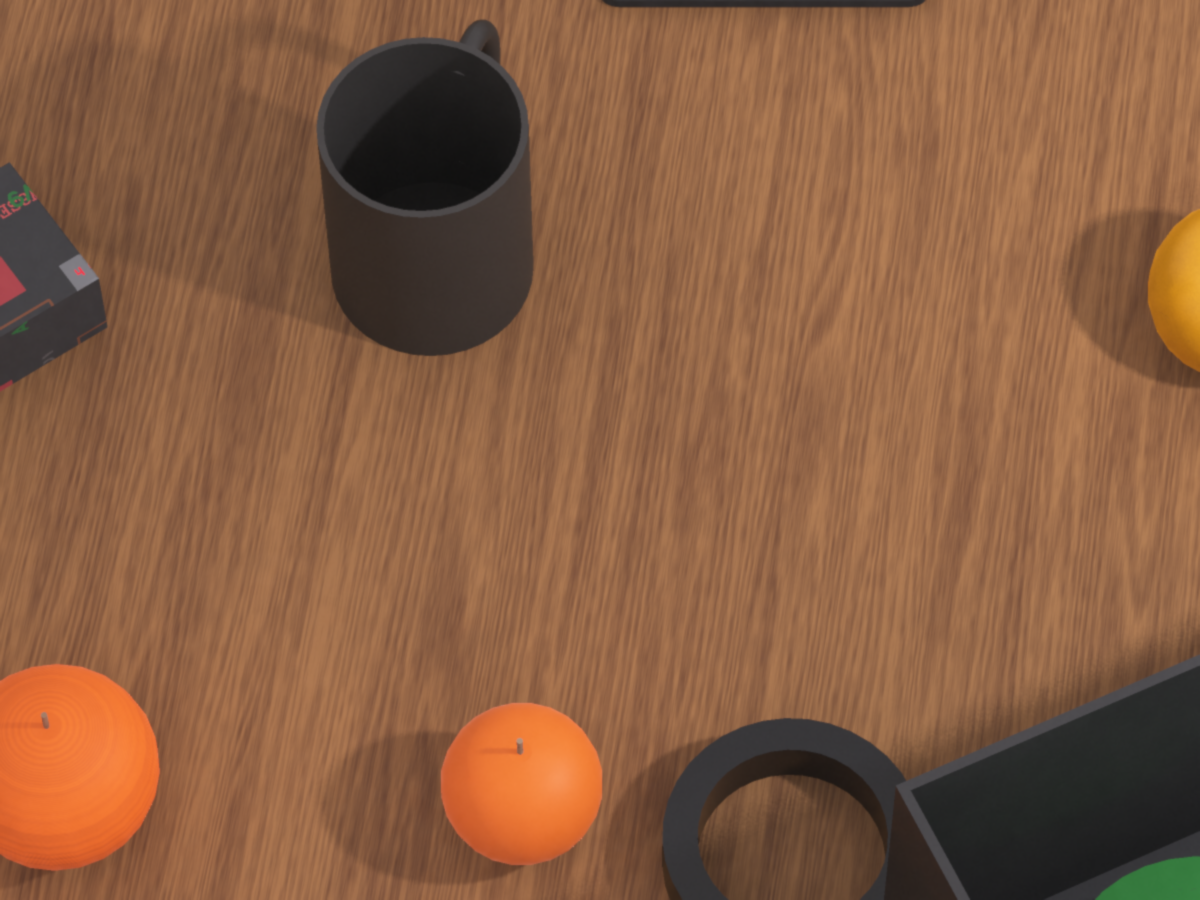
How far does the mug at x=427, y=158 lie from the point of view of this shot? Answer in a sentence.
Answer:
From where the picture was taken, the mug at x=427, y=158 is about 2.22 m away.
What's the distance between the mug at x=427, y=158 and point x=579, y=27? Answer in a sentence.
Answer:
Measured point to point, the mug at x=427, y=158 and point x=579, y=27 are 0.11 m apart.
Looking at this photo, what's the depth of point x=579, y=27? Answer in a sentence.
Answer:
In camera coordinates, point x=579, y=27 has a depth of 2.28 m.
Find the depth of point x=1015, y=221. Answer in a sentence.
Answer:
The range from the camera to point x=1015, y=221 is 2.23 m.
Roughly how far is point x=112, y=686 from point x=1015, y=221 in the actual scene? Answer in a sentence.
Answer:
The straight-line distance between point x=112, y=686 and point x=1015, y=221 is 0.45 m.
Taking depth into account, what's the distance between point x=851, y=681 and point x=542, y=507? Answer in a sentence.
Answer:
The Euclidean distance from point x=851, y=681 to point x=542, y=507 measures 0.15 m.
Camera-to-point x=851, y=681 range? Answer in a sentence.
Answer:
Point x=851, y=681 is at a depth of 2.13 m.
